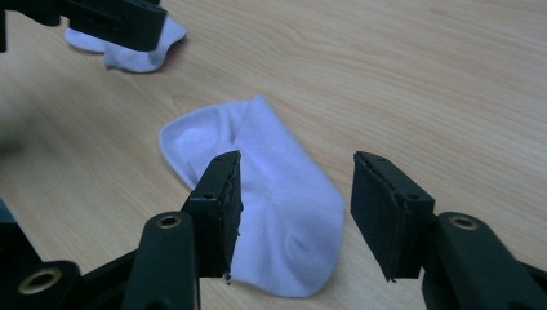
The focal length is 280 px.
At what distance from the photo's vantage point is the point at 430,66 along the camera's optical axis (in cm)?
22.1

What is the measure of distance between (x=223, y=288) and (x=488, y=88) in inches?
8.79

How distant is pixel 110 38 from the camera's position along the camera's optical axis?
0.457 feet

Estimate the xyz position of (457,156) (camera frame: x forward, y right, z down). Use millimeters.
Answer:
(172, 114, 1)

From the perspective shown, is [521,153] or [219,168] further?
[521,153]

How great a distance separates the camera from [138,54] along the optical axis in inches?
9.89

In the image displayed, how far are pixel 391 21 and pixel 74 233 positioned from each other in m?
0.302

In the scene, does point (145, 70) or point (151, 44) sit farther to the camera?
point (145, 70)

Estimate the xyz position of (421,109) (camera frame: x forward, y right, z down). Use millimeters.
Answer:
(196, 104, -32)

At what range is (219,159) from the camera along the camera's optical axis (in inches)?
3.88

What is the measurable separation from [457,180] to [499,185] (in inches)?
0.88

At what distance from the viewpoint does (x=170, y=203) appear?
0.559 feet

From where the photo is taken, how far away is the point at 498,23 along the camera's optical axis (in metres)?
0.246

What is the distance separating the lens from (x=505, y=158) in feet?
0.553

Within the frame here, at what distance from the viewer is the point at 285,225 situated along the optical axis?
0.483ft

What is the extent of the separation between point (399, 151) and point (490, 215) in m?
0.058

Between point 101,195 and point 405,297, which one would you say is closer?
point 405,297

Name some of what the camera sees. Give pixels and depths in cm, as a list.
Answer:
- sock (278,194): 16.2 cm
